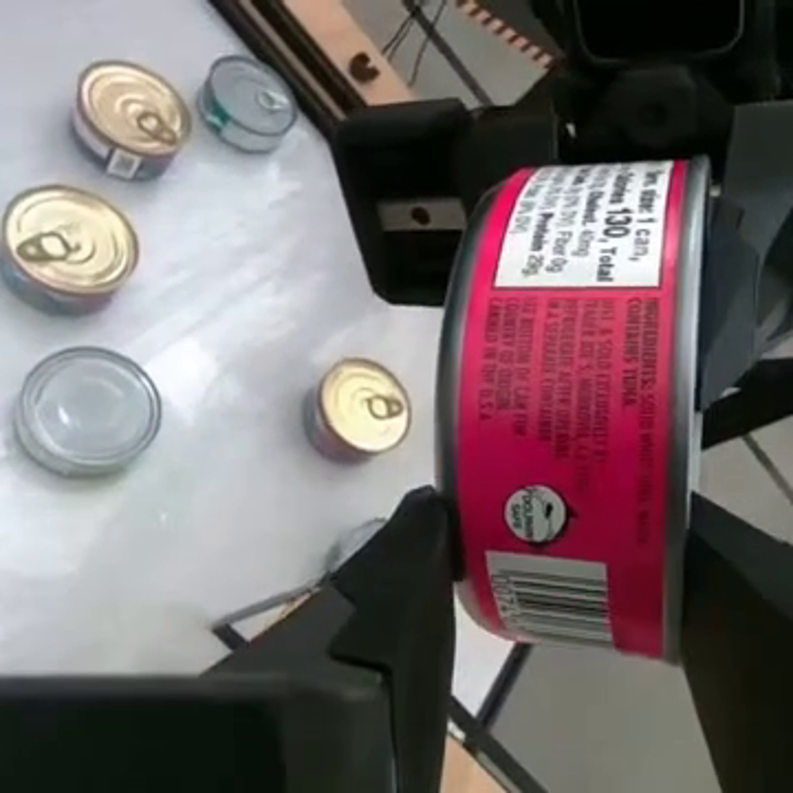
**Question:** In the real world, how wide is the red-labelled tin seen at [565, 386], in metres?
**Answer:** 0.033 metres

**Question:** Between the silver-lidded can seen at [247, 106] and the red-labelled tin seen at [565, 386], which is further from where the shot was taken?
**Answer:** the silver-lidded can

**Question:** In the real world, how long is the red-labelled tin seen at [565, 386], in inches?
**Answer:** 2.8 inches

